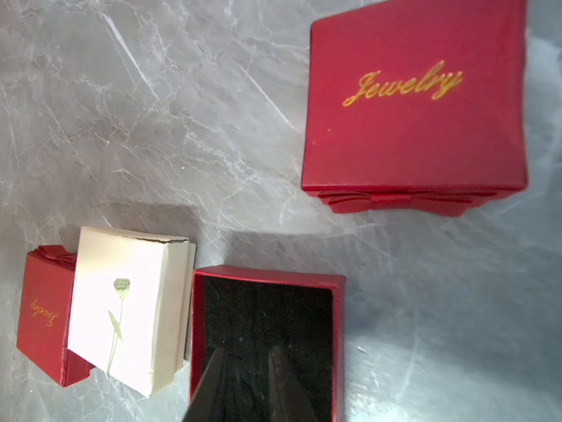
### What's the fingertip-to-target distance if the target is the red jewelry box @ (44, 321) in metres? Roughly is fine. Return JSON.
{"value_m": 0.21}

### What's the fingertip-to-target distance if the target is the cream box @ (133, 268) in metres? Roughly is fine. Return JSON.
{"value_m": 0.10}

